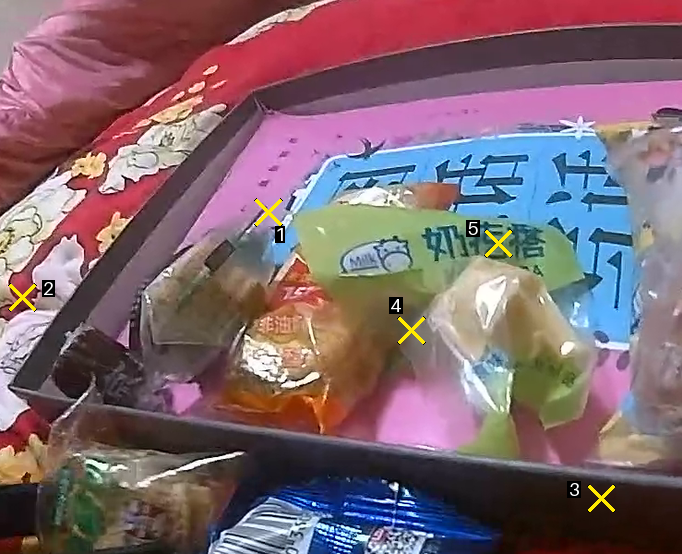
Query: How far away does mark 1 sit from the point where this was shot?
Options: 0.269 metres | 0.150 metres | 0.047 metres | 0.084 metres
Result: 0.269 metres
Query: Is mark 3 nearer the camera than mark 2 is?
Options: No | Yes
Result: Yes
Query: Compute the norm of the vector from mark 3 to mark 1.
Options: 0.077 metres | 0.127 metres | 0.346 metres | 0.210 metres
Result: 0.210 metres
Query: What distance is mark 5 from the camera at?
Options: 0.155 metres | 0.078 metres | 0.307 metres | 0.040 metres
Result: 0.155 metres
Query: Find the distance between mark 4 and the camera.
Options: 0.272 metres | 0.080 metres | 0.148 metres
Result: 0.148 metres
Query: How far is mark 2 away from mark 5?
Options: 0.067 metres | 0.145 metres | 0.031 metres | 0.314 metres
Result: 0.314 metres
